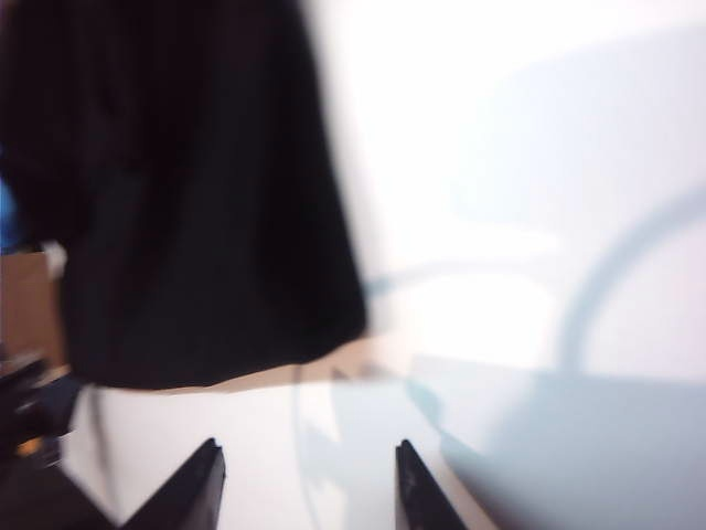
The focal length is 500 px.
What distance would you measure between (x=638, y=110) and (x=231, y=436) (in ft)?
0.687

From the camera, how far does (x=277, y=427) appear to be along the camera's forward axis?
0.619 ft

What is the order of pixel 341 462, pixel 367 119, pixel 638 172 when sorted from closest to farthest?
pixel 638 172 < pixel 367 119 < pixel 341 462

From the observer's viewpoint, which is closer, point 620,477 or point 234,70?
point 620,477

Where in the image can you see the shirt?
[189, 199]

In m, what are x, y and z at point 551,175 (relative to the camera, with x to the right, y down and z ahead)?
(0.032, -0.015, 0.085)

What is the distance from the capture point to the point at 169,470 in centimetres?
31.7

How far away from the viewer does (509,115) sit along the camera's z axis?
0.294 ft

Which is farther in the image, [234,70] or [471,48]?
[234,70]

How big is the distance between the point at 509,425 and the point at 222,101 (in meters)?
0.131

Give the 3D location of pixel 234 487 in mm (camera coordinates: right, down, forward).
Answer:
(-58, 104, 233)

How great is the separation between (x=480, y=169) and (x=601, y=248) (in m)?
0.027

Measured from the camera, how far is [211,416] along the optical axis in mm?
248

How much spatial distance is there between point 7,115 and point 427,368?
15.81 inches

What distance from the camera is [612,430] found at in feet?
0.278

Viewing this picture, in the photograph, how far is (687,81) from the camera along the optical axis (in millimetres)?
69

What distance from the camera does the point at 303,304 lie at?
0.507 ft

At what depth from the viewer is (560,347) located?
90mm
